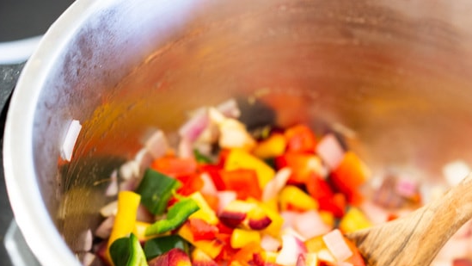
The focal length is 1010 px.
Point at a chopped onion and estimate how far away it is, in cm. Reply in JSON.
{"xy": [70, 139], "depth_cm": 35.0}
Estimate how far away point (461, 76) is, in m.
0.424
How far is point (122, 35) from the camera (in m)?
0.369
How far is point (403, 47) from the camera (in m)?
0.423
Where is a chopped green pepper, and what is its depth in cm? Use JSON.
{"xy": [174, 217], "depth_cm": 39.5}
